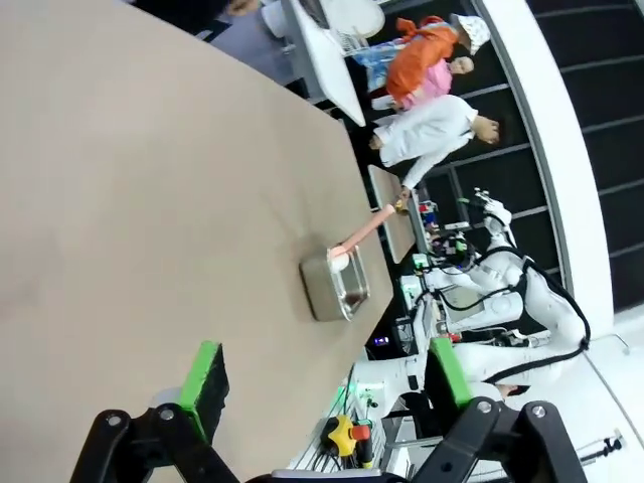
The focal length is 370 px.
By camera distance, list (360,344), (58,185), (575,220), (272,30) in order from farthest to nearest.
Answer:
(575,220) > (272,30) > (360,344) > (58,185)

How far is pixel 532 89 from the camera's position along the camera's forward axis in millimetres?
3587

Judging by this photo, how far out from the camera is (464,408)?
96mm

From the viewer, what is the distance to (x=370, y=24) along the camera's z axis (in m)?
1.403

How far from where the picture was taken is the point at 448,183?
4.311 meters

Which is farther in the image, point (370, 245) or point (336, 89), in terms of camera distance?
point (336, 89)

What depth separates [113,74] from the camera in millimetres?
297

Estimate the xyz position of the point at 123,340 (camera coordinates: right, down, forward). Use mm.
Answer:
(-156, 74, 254)

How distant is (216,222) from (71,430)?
279 mm

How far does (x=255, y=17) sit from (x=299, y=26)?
2.116 meters

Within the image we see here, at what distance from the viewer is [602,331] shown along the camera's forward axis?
11.960 ft

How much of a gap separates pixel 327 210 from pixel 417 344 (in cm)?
154.4

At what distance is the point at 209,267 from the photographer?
15.04 inches

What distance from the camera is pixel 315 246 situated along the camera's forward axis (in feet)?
2.203

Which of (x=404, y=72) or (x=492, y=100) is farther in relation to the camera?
(x=492, y=100)

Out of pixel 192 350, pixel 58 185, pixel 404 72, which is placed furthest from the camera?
pixel 404 72

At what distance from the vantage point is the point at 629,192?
3.341 meters

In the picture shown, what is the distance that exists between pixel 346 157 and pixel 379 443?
97.3 cm

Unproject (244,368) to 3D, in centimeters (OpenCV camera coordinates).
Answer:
(-8.6, 13.6, 38.8)

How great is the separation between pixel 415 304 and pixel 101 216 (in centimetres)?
201.3

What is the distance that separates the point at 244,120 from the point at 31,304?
1.394 feet

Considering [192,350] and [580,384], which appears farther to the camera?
[580,384]

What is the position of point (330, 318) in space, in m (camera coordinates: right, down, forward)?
(0.016, 0.114, 0.576)
